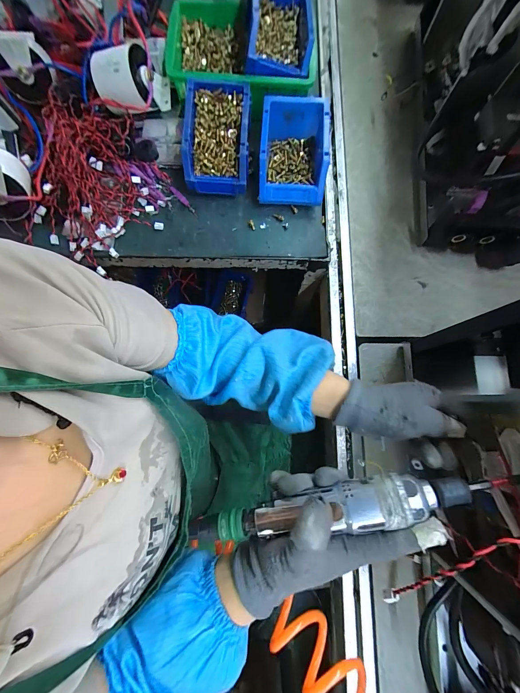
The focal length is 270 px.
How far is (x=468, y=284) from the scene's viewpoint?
1.562ft

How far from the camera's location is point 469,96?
436mm

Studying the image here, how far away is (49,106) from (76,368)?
1.825 ft

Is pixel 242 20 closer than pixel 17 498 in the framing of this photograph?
No

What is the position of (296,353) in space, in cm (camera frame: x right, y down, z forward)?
(4.3, 0.9, 31.9)

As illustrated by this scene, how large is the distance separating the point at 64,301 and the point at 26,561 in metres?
0.162

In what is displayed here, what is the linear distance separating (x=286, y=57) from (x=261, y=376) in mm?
569

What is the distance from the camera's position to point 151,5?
1.522ft

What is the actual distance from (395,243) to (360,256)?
6.7 centimetres

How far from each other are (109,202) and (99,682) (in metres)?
0.586

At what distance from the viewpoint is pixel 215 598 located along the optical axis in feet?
0.828

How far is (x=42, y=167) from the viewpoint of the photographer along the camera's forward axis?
0.446 meters

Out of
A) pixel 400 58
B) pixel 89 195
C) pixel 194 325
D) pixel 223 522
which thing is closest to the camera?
pixel 223 522

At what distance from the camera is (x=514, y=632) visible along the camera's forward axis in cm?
24.7

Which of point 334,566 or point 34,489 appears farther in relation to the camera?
point 334,566

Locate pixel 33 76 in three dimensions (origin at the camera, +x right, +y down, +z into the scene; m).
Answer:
(-0.376, -0.448, 0.452)

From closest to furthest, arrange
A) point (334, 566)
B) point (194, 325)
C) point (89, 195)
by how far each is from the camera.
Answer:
point (334, 566), point (194, 325), point (89, 195)

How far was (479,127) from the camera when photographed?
42.6 cm

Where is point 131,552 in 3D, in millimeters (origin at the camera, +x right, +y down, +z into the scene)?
(-99, 159, 209)

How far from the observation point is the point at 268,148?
0.498 m

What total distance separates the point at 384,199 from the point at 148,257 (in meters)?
0.449

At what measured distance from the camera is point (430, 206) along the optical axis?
49.5 centimetres

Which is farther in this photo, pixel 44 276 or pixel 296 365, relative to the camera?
pixel 296 365
